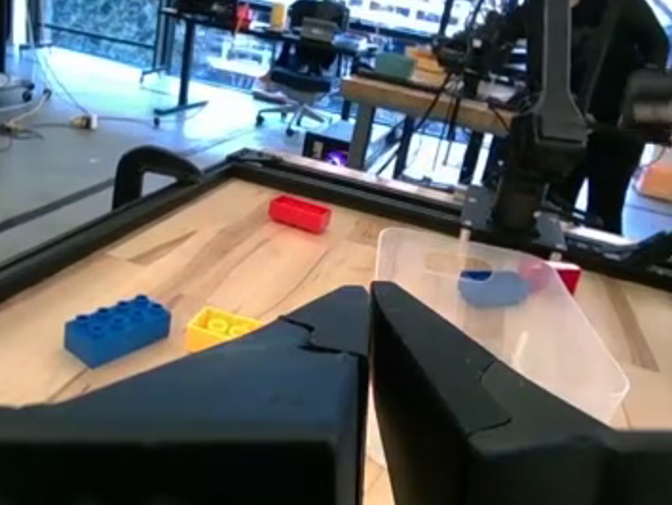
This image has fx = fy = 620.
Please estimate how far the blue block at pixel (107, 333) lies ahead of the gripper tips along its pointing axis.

25.5 centimetres

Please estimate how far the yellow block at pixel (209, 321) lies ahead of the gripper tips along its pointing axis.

28.6 centimetres

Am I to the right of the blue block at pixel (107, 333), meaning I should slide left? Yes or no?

yes

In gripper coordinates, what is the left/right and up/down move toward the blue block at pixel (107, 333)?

14.5 centimetres left, then 16.3 centimetres down

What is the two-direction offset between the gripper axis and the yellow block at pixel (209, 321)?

8.2 centimetres left, then 17.3 centimetres down

